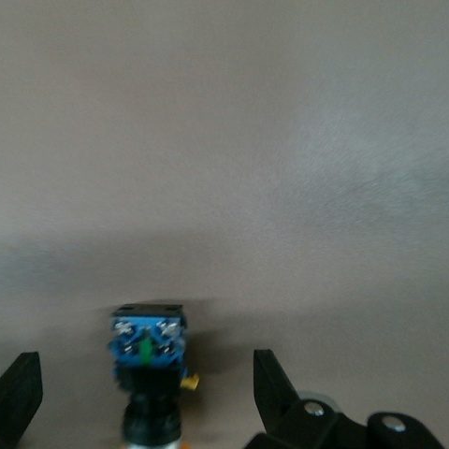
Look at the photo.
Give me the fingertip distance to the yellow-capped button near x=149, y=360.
0.010 m
